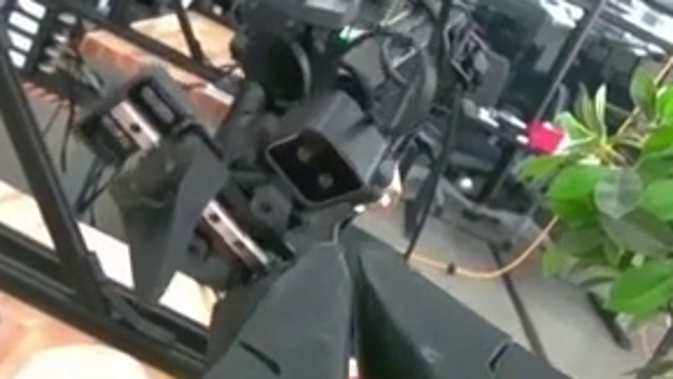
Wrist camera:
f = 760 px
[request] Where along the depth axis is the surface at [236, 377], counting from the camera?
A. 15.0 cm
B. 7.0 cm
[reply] B. 7.0 cm
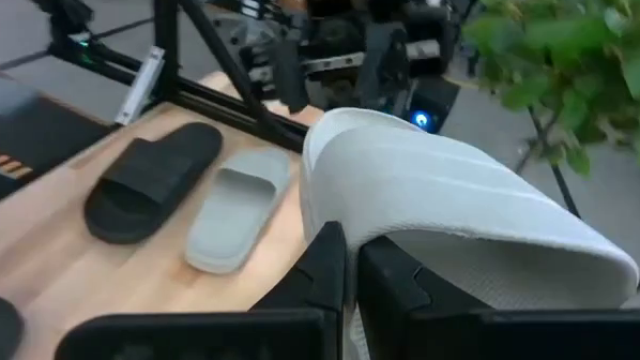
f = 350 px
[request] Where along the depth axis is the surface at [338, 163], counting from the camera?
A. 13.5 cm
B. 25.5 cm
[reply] A. 13.5 cm
